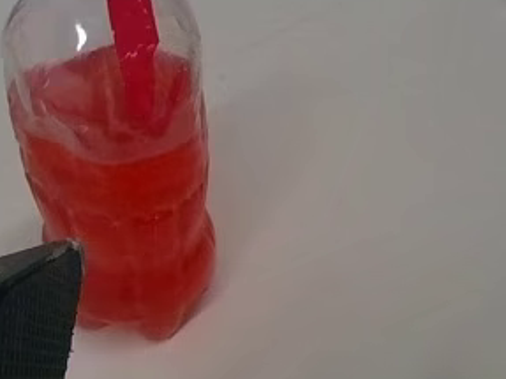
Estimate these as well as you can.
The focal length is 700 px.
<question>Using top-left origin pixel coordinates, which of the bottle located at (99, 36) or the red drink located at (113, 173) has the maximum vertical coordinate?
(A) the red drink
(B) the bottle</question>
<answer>A</answer>
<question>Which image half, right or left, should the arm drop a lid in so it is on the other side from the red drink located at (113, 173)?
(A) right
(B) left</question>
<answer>A</answer>
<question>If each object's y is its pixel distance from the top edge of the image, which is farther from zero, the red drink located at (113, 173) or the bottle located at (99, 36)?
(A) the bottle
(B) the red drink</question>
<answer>B</answer>
